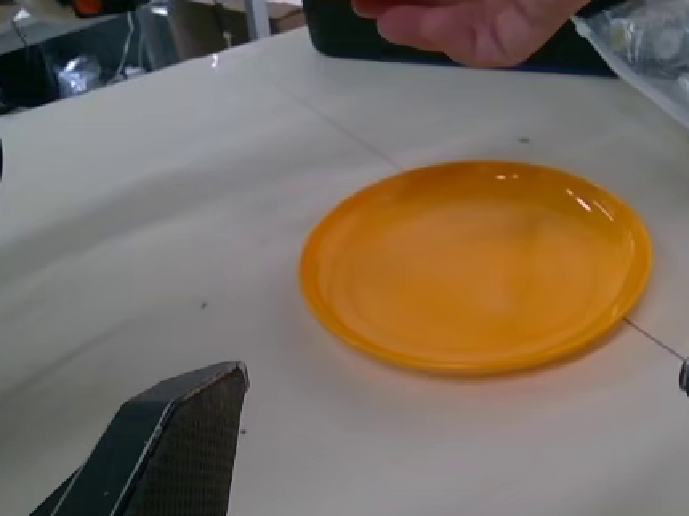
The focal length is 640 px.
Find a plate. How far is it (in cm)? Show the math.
Position in the image: (478, 262)
Edge pixels: (298, 269), (651, 269)
Apparent span = 651 - 298 = 353 px
True span ≈ 19.4 cm
Depth = focal length × true span / apparent span = 640 × 19.4 / 353 = 35.2 cm
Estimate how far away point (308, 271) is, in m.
0.370
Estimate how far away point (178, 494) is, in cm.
7.2
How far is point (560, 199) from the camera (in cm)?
40.7
